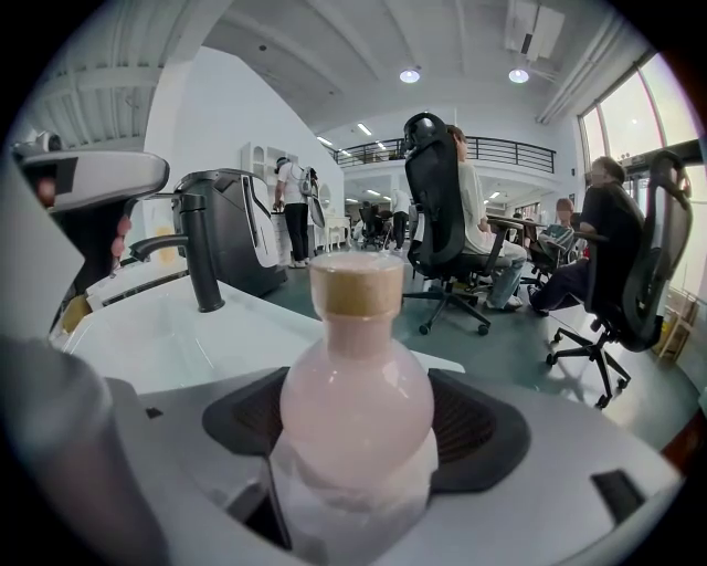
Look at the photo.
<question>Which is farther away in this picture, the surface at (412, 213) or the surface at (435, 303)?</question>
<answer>That would be the surface at (412, 213).</answer>
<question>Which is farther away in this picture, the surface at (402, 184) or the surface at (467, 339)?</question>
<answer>That would be the surface at (402, 184).</answer>
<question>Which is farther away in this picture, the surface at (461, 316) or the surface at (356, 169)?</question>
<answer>That would be the surface at (356, 169).</answer>
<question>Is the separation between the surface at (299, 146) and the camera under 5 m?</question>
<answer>yes</answer>
